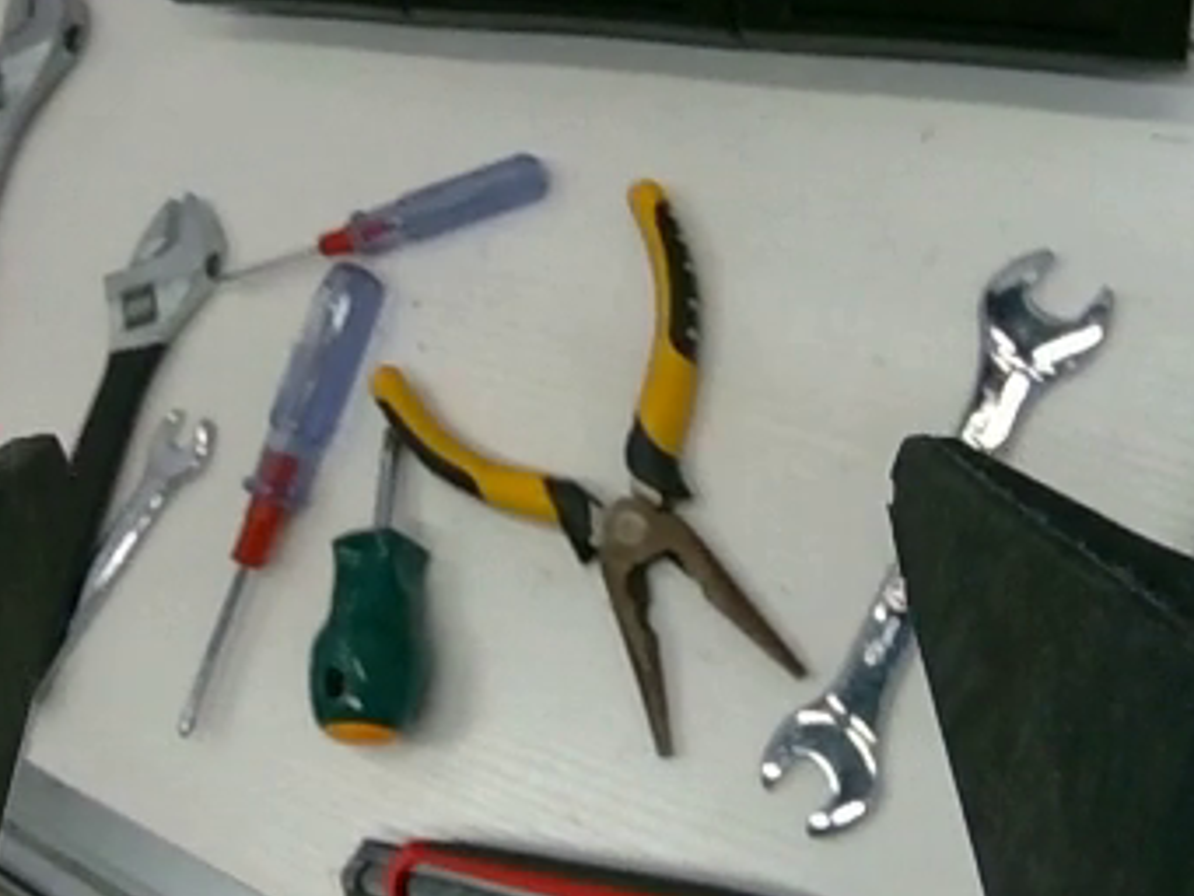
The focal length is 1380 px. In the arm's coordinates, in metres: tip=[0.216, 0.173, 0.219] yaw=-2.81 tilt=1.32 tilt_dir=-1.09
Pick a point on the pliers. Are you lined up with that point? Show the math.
Pliers: pixel (632, 533)
Going straight down, the gripper lands at: (958, 714)
Gap right in the image ≈ -0.077 m
Gap up in the image ≈ 0.053 m
Image right, in the arm's axes = (cos(yaw), sin(yaw)) = (cos(-2.81), sin(-2.81)) = (-0.946, -0.326)
Image up, in the arm's axes = (-sin(yaw), cos(yaw)) = (0.326, -0.946)
Move = gap right × image right + gap up × image up = -0.077 × (-0.946, -0.326) + 0.053 × (0.326, -0.946) = (0.090, -0.025) m
Target = tip + move = (0.216, 0.173) + (0.090, -0.025) = (0.306, 0.148) m
Distance to move = √(0.090² + (-0.025)²) = 0.093 m
Lined up (within 0.02 m)? 0.093 ≥ 0.02, so no
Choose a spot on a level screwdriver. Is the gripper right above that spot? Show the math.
Level screwdriver: pixel (344, 309)
Going straight down, the gripper lands at: (958, 714)
Gap right in the image ≈ -0.172 m
Gap up in the image ≈ 0.139 m
Image right, in the arm's axes = (cos(yaw), sin(yaw)) = (cos(-2.81), sin(-2.81)) = (-0.946, -0.326)
Image up, in the arm's axes = (-sin(yaw), cos(yaw)) = (0.326, -0.946)
Move = gap right × image right + gap up × image up = -0.172 × (-0.946, -0.326) + 0.139 × (0.326, -0.946) = (0.208, -0.075) m
Target = tip + move = (0.216, 0.173) + (0.208, -0.075) = (0.424, 0.098) m
Distance to move = √(0.208² + (-0.075)²) = 0.221 m
Lined up (within 0.02 m)? 0.221 ≥ 0.02, so no
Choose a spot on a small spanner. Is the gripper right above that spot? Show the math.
Small spanner: pixel (1027, 344)
Going straight down, the gripper lands at: (958, 714)
Gap right in the image ≈ 0.032 m
Gap up in the image ≈ 0.089 m
Image right, in the arm's axes = (cos(yaw), sin(yaw)) = (cos(-2.81), sin(-2.81)) = (-0.946, -0.326)
Image up, in the arm's axes = (-sin(yaw), cos(yaw)) = (0.326, -0.946)
Move = gap right × image right + gap up × image up = 0.032 × (-0.946, -0.326) + 0.089 × (0.326, -0.946) = (-0.001, -0.095) m
Target = tip + move = (0.216, 0.173) + (-0.001, -0.095) = (0.215, 0.078) m
Distance to move = √((-0.001)² + (-0.095)²) = 0.095 m
Lined up (within 0.02 m)? 0.095 ≥ 0.02, so no
